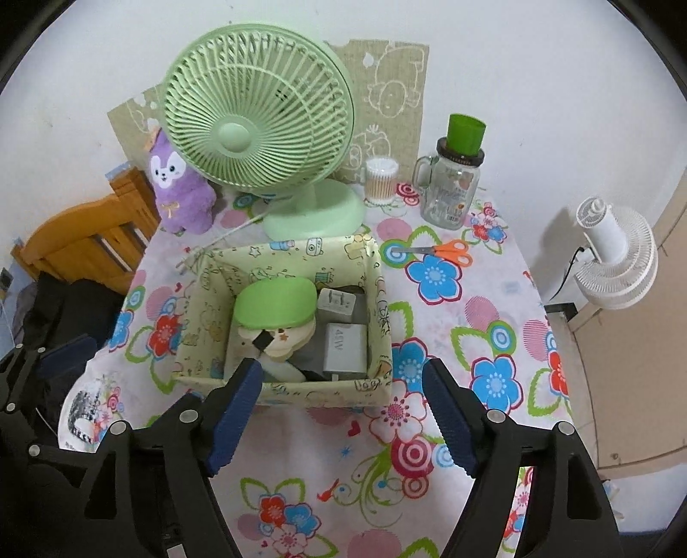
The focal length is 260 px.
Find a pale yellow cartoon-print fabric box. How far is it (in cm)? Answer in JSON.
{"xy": [326, 393], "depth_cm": 19.1}
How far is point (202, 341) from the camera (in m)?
0.243
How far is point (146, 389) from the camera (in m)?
0.282
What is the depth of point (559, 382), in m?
0.255
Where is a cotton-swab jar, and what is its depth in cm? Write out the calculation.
Location: (380, 180)
Opposite edges: (364, 179), (397, 180)
Size in pixels = √((397 − 364)² + (180 − 179)²) = 33 px
Real size ≈ 5.4 cm
Distance from the camera = focal length × real size / size in pixels = 260 × 5.4 / 33 = 42.5 cm
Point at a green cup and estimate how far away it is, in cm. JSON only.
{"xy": [466, 136], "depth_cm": 27.3}
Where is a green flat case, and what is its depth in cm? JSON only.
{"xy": [277, 301], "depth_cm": 27.3}
